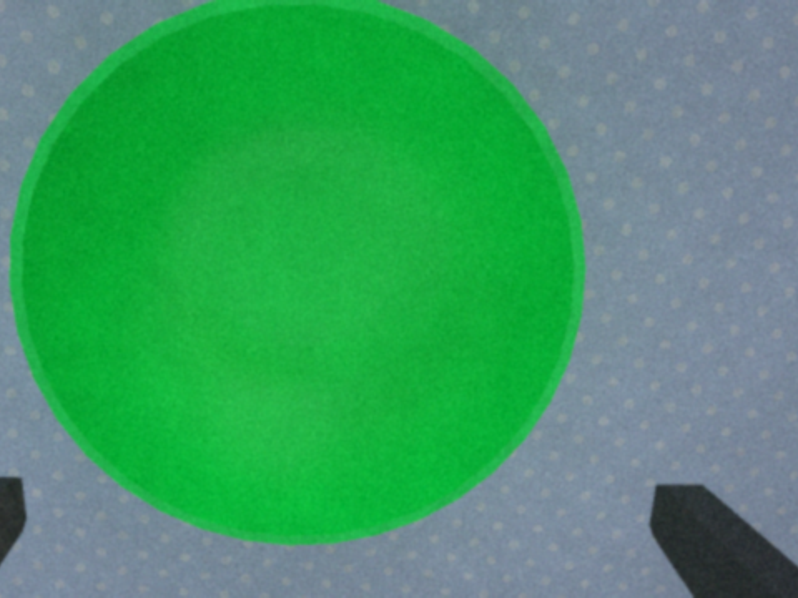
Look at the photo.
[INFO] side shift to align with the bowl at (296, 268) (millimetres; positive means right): -13
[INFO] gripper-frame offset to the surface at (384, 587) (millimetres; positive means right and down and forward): (+18, +110, +113)
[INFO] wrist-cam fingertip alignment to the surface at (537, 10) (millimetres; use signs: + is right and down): (+60, -92)
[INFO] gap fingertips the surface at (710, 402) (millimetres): 179
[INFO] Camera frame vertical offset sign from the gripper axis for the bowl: up
